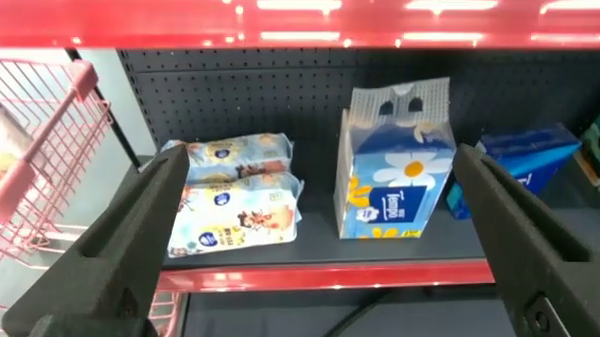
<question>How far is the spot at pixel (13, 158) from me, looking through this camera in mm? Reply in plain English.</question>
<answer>Around 538 millimetres.</answer>
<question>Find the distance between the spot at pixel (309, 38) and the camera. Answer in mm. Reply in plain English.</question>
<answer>I'd estimate 246 millimetres.</answer>
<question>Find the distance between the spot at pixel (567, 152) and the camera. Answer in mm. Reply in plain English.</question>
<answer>Approximately 531 millimetres.</answer>
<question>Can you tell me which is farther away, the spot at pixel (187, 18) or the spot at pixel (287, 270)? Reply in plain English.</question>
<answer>The spot at pixel (287, 270) lies farther out.</answer>
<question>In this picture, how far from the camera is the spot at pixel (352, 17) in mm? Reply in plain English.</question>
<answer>It's roughly 242 millimetres from the lens.</answer>
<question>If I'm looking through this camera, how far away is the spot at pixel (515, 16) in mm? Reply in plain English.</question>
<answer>Close to 248 millimetres.</answer>
